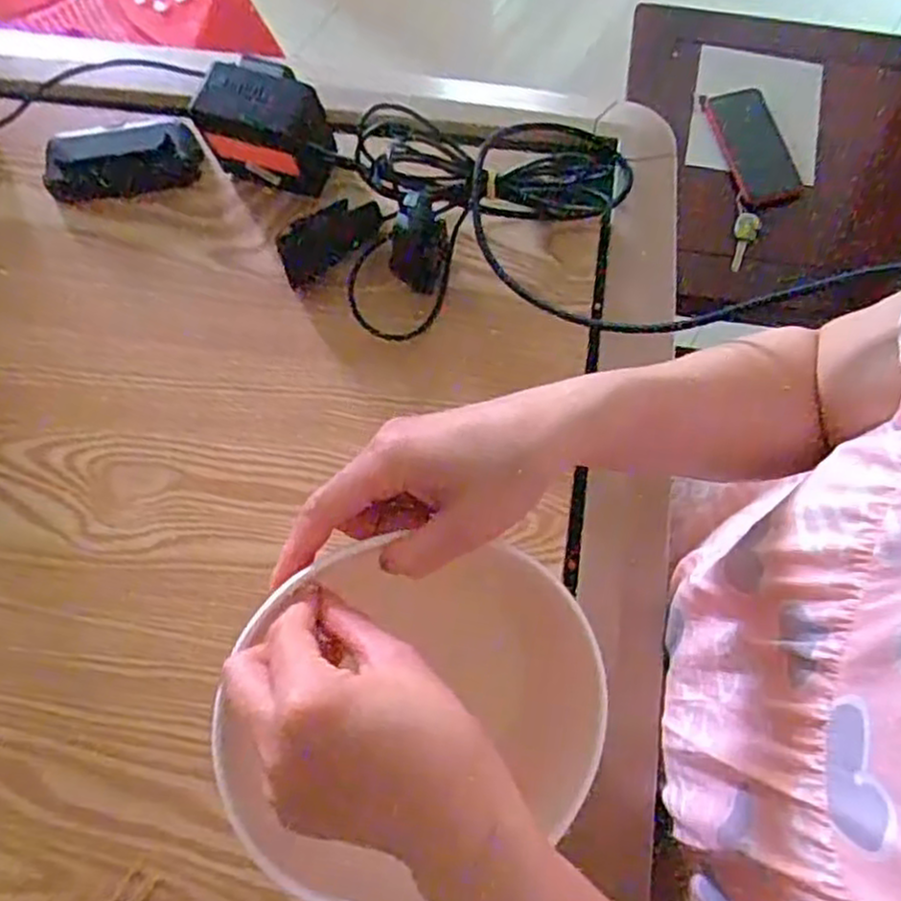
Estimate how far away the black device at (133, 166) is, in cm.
56.3
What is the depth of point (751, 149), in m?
0.961
